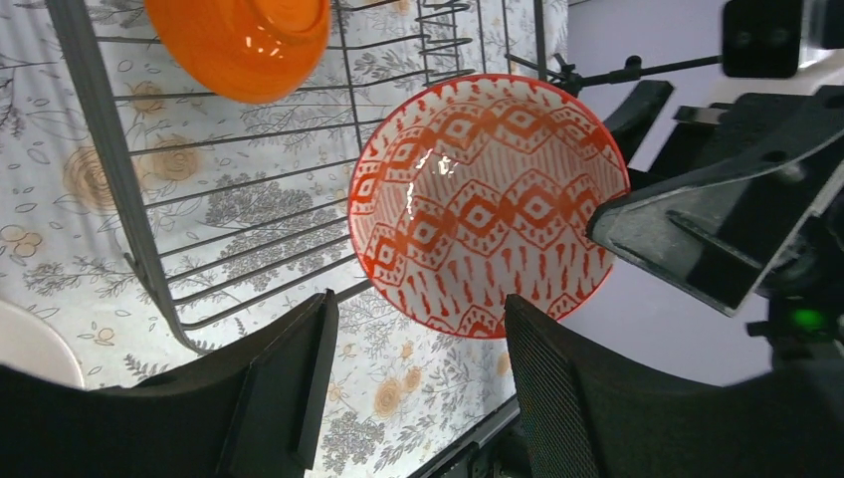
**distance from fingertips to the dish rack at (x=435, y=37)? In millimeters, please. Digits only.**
413

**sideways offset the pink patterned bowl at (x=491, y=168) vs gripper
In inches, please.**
1.2 right

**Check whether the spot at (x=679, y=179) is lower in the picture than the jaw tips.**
no

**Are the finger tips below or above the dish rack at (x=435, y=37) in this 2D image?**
below

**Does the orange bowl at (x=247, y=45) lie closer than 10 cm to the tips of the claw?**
no

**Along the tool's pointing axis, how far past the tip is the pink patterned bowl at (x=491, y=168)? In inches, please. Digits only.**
2.3

